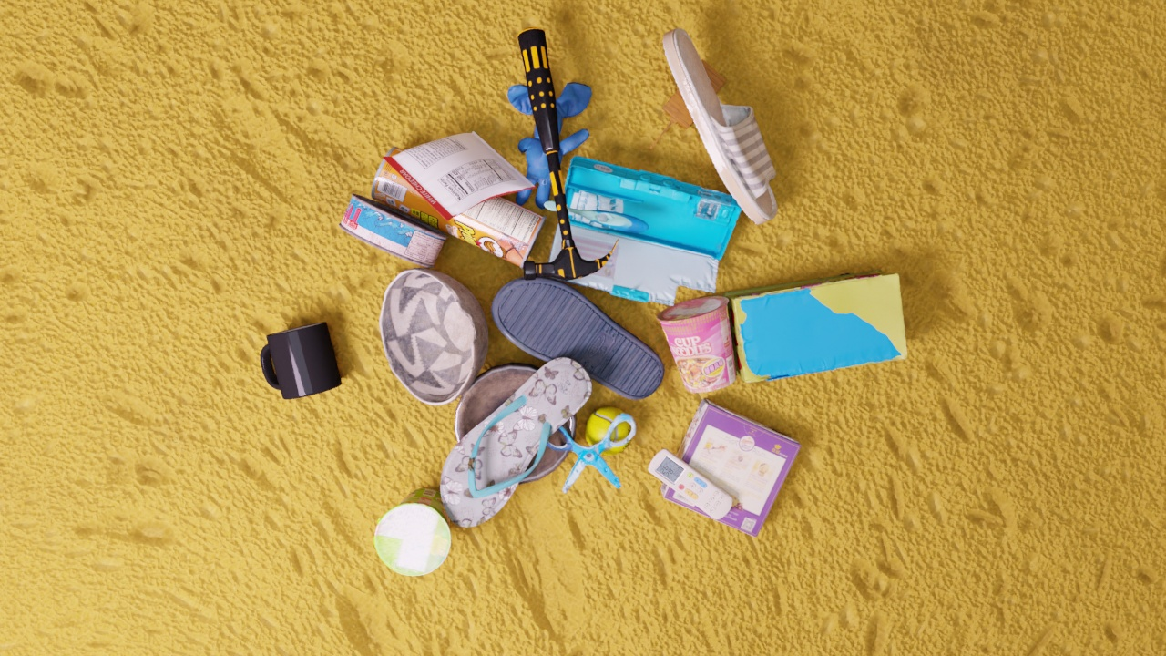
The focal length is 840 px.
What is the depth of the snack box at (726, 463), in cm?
115.5
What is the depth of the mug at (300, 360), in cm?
112.0
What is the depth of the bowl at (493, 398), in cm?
112.9
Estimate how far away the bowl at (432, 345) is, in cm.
109.5
